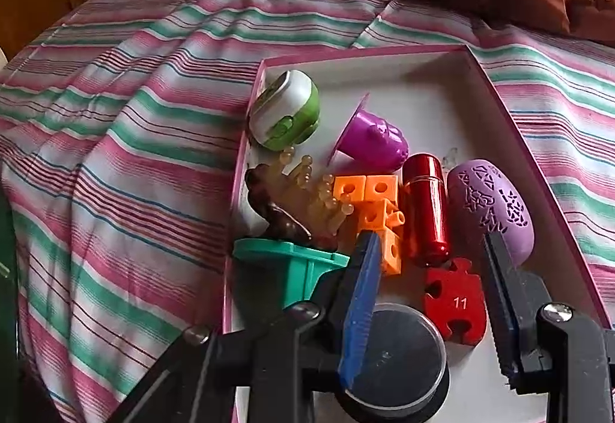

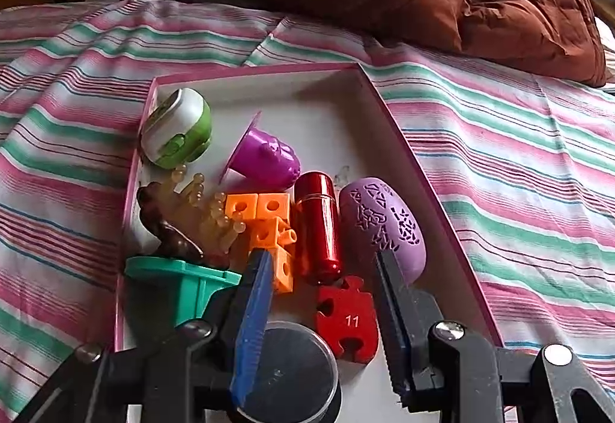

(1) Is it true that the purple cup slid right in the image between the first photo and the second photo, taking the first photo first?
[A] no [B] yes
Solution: [A] no
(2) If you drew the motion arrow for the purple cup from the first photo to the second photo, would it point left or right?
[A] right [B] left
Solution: [B] left
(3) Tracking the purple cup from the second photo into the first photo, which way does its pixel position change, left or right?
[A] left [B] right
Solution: [B] right
